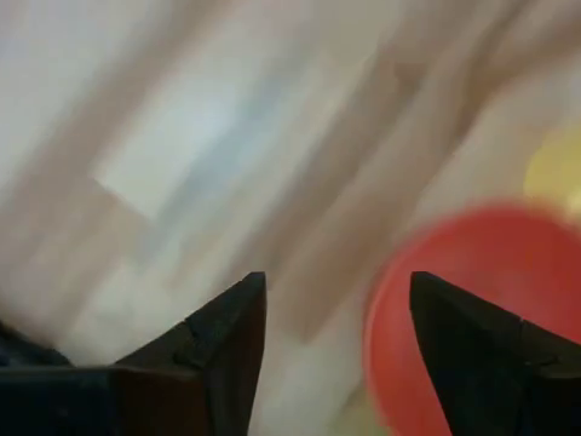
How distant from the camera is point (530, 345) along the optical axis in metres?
0.06

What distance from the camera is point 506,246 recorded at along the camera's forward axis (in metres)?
0.24

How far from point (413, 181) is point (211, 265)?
139 millimetres

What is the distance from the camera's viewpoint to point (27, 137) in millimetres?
224

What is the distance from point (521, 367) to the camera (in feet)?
0.19

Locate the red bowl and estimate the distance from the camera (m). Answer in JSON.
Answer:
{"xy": [506, 260], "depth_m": 0.248}

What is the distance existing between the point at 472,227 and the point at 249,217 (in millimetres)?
140

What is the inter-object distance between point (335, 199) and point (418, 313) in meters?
0.15

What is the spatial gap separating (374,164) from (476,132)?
0.238 ft

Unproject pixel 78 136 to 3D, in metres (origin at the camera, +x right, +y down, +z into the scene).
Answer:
(-0.121, -0.047, 0.227)

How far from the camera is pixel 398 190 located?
0.25 meters

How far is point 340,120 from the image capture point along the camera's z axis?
241 mm

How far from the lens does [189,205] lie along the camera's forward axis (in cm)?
23.7

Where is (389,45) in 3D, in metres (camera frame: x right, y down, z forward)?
(0.061, -0.107, 0.240)

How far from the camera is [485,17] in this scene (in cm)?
24.6
